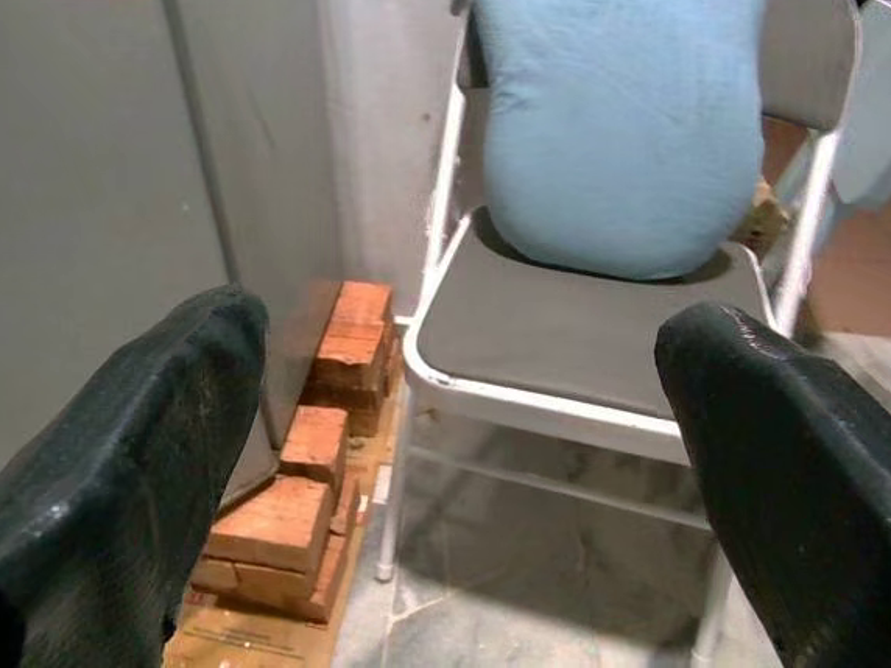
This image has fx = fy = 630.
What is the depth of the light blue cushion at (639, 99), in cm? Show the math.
True size ~ 28.4 cm
Edges: (493, 99), (759, 99)
Size in the image = 759 - 493 = 266 px
Depth = focal length * true size / size in the image = 630 * 28.4 / 266 = 67.3 cm
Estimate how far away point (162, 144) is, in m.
0.49
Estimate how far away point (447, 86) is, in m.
0.92
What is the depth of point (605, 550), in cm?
90.8
